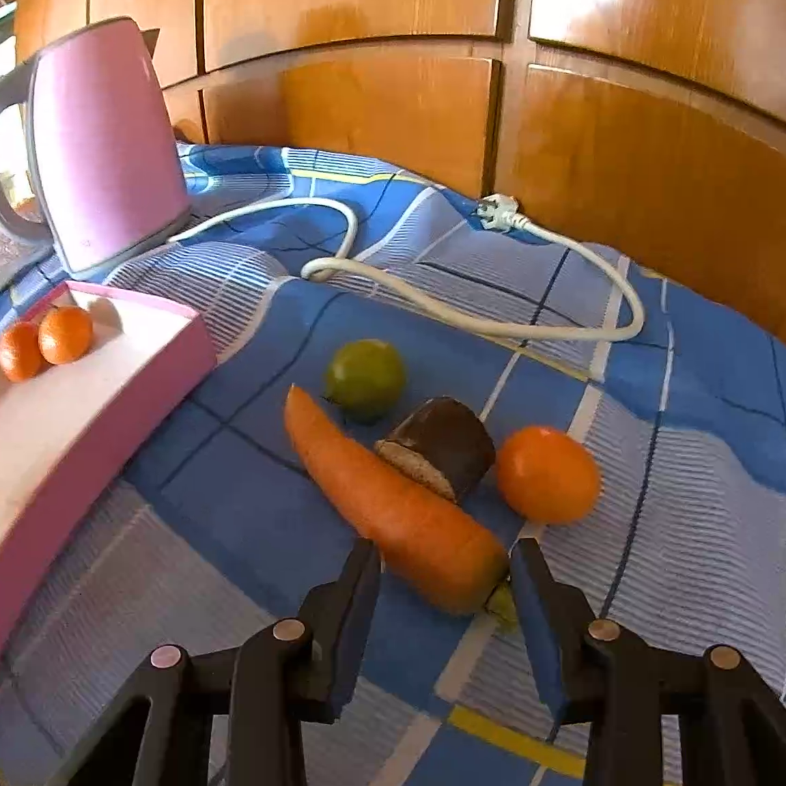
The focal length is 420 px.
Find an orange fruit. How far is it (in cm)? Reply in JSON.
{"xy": [547, 474], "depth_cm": 14.2}
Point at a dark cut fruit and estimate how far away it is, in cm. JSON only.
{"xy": [444, 450], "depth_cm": 13.8}
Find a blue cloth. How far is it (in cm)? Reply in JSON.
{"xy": [758, 507], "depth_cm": 15.8}
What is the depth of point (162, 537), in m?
0.135
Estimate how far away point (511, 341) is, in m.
0.206
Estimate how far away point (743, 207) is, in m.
0.216
